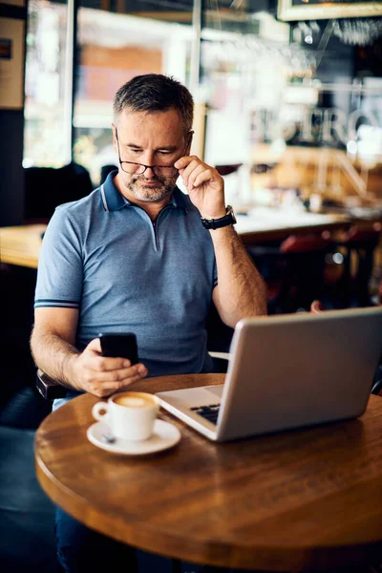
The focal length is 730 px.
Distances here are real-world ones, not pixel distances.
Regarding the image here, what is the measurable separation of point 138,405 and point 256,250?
3124mm

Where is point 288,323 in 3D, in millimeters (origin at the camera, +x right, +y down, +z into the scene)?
(163, 61, 1220)

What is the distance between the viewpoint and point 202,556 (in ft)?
3.39

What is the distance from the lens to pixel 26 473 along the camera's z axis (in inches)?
109

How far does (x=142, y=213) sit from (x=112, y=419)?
2.84ft

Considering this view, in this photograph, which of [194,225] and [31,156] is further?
[31,156]

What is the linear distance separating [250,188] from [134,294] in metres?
5.63

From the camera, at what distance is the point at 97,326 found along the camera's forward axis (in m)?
1.93

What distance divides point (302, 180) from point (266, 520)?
811 centimetres

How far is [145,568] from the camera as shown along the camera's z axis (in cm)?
207

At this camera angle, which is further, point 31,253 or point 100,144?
point 100,144

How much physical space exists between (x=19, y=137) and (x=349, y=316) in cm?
341

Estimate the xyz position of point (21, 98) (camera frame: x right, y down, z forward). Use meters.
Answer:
(-0.99, -1.09, 4.28)

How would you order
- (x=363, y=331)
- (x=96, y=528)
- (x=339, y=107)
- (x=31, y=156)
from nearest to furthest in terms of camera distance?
(x=96, y=528)
(x=363, y=331)
(x=31, y=156)
(x=339, y=107)

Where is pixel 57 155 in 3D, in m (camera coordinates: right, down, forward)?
(-1.07, -1.06, 5.92)

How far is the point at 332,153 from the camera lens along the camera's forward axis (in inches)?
337

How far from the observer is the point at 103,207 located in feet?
6.60

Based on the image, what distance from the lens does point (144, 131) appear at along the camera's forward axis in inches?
76.7

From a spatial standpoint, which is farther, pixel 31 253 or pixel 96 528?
pixel 31 253

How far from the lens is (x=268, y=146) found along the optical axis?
9305 millimetres

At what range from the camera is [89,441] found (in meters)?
1.31

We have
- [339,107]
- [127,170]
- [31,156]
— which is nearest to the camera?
[127,170]

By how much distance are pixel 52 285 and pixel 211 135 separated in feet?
21.9
